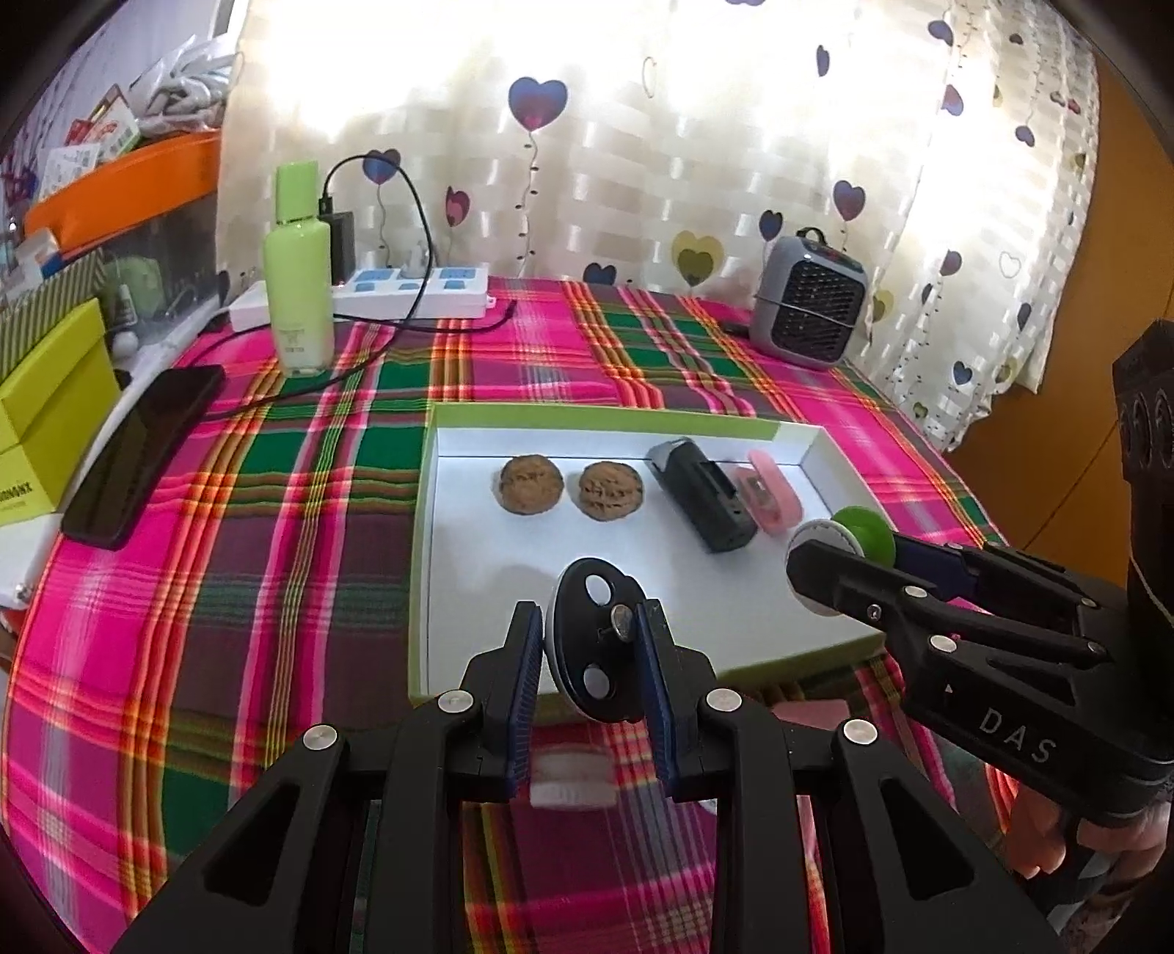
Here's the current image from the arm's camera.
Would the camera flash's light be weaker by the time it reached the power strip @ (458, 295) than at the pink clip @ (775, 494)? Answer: yes
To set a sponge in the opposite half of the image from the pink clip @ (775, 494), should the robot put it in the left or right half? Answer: left
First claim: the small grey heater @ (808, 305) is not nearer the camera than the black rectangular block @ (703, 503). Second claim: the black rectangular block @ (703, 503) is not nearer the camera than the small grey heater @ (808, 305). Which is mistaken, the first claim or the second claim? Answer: the second claim
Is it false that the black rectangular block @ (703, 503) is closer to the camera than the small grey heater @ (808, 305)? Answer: no
